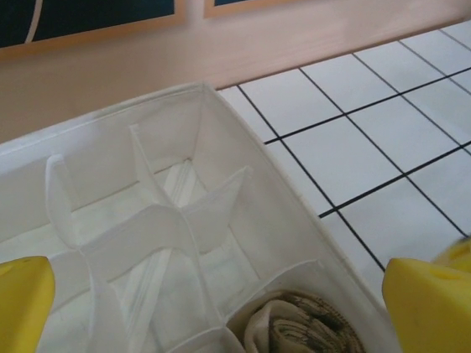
(1) From the wrist camera's view, toward which side should the rolled tan-and-brown sock at 299,328 be moved to get in line with the gripper?
Solution: left
(2) Should the gripper go down or up in the frame to widen its gap from the rolled tan-and-brown sock at 299,328?
Solution: up
(3) which way does the rolled tan-and-brown sock at 299,328 need to move to get to the box at 198,93? left or right?
Solution: left
(4) To end up at the rolled tan-and-brown sock at 299,328, does the box at 198,93 have to move farther from the camera or closer to it?
Solution: closer
